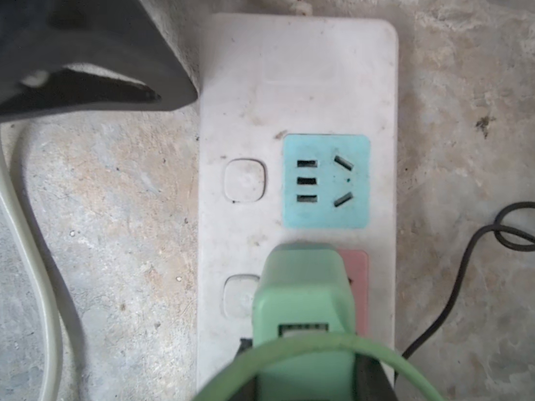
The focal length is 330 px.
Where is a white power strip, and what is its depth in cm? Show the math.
Pixel: (294, 74)
Endpoints: (199, 200), (395, 202)
Apparent size = √((395 - 199)² + (202 - 200)²) = 196 px
True size ≈ 7.6 cm
Distance = focal length × true size / apparent size = 330 × 7.6 / 196 = 12.8 cm
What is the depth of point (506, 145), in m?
0.162
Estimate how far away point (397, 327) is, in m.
0.159
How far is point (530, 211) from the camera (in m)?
0.163
